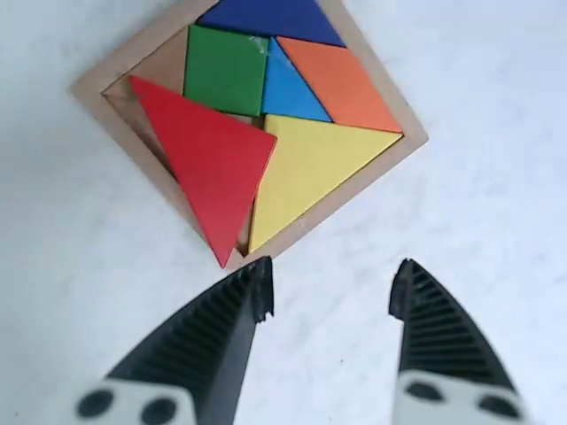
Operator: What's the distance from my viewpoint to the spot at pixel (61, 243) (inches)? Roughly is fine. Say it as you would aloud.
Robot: eight inches
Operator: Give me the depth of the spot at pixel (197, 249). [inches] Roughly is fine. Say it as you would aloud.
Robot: eight inches
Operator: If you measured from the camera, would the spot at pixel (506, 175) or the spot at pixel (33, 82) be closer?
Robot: the spot at pixel (33, 82)
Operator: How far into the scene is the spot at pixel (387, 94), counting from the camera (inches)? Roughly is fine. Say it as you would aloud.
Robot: eight inches
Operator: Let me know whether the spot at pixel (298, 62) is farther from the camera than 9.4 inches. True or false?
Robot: false
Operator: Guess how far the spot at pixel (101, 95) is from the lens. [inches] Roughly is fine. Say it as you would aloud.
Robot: seven inches
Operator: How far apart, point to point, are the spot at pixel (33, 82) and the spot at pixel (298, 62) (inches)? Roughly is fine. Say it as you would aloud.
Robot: five inches
